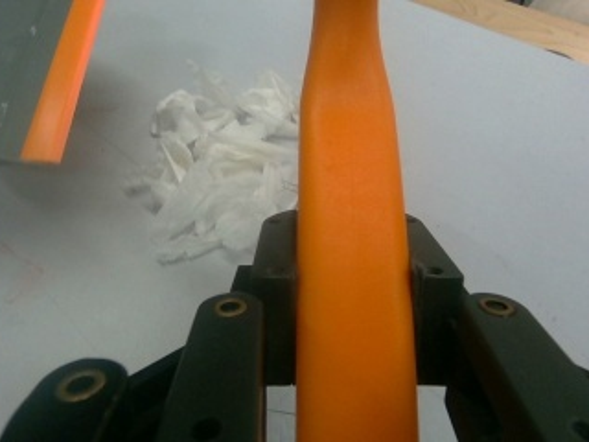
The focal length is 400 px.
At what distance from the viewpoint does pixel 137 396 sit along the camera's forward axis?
63 mm

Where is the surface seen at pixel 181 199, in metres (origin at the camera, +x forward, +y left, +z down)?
(0.231, 0.065, -0.012)

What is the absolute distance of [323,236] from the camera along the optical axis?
0.08 metres

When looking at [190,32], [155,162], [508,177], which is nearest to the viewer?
[508,177]

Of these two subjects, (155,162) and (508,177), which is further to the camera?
(155,162)

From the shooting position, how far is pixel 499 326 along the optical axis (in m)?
0.07

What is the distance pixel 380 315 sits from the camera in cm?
7.6

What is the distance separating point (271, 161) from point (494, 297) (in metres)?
0.19

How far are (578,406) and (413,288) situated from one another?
3.4 cm

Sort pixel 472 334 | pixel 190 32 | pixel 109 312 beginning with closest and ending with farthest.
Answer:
pixel 472 334 < pixel 109 312 < pixel 190 32

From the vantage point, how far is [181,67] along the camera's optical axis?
339 mm

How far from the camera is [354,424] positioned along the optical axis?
0.07 meters

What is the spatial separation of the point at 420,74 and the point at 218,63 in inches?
6.66

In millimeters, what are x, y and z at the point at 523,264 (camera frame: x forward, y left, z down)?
(221, -129, 24)

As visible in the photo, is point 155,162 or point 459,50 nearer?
point 155,162

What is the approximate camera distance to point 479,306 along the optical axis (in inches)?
2.78

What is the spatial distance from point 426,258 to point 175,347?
0.16m

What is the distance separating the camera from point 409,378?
7.2cm

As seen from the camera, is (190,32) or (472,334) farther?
(190,32)

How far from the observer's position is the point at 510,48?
33.6 centimetres

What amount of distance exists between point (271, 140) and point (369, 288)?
0.21 m

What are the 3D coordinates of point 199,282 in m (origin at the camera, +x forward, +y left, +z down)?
(0.224, 0.053, 0.034)

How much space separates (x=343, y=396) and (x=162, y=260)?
181mm
